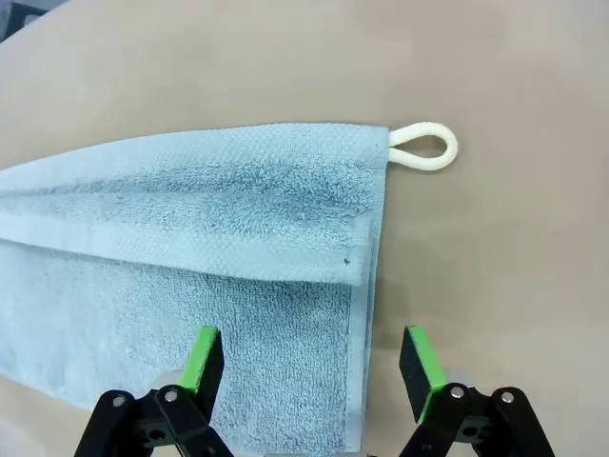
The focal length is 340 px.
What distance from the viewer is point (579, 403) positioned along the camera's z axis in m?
0.14

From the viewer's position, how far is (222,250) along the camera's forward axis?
0.511 feet

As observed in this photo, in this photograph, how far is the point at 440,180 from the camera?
0.14 m

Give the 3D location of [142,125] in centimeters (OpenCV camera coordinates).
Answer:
(-8.8, -5.9, 16.5)

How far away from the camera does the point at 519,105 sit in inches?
5.16

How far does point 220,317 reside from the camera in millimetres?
168

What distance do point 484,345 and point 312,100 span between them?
0.468 ft

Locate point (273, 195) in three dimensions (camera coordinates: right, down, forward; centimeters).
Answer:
(-1.4, -1.8, 15.5)

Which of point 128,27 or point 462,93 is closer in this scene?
point 462,93

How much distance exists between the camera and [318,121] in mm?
149

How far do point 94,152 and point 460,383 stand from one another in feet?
0.69

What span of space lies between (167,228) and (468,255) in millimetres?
142

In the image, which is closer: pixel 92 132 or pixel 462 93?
pixel 462 93

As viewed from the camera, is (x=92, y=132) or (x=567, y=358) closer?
(x=567, y=358)

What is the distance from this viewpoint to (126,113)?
0.17 meters

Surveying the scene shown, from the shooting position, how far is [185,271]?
169 mm

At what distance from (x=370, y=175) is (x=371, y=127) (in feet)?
0.07

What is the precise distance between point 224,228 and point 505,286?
0.442 ft

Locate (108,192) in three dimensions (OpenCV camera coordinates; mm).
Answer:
(-110, -24, 170)

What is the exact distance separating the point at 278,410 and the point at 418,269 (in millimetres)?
102

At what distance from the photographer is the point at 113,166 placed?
6.69 inches
